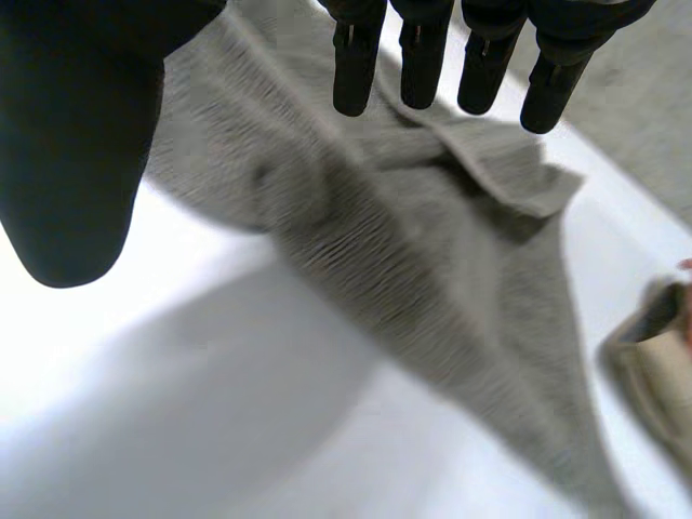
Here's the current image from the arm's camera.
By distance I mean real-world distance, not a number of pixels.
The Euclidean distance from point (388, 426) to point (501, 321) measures 10 cm.
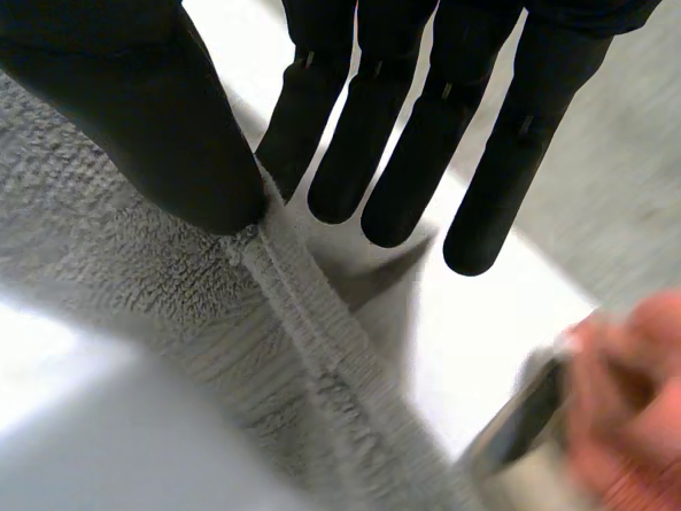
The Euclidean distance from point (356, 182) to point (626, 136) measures 43 cm.
